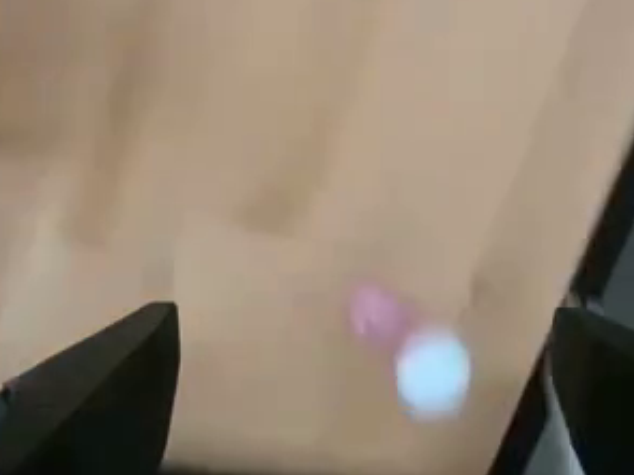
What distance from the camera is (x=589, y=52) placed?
307 mm

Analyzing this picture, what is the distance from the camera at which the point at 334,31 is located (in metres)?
0.266

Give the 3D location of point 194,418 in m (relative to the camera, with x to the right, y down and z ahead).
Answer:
(-0.052, 0.077, 0.300)

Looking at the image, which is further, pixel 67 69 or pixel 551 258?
pixel 551 258

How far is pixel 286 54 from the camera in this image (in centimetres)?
26.2

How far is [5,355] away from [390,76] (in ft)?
0.605

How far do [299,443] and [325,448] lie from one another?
0.045 ft

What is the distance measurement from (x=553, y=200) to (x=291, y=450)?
0.553ft

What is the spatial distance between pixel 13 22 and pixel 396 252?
17.5 centimetres

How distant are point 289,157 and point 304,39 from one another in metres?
0.046

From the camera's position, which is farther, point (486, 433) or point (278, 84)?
point (486, 433)

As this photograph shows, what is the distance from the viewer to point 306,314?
0.992 ft

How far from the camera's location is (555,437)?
1.099ft

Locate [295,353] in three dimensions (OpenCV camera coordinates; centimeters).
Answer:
(-0.9, 5.1, 30.6)

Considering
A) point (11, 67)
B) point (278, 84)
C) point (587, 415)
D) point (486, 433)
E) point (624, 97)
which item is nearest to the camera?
point (587, 415)

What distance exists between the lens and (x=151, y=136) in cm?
25.6

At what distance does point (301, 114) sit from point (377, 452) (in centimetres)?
17.0

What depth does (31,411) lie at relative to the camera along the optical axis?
0.069 metres

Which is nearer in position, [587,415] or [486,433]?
[587,415]

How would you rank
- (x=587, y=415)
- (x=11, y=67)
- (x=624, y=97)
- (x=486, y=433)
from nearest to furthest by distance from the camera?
(x=587, y=415) < (x=11, y=67) < (x=624, y=97) < (x=486, y=433)

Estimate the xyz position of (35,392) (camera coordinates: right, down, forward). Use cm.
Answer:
(-3.0, 1.6, 7.4)

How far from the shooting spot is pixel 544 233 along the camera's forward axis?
0.332m

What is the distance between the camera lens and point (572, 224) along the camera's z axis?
0.336 m
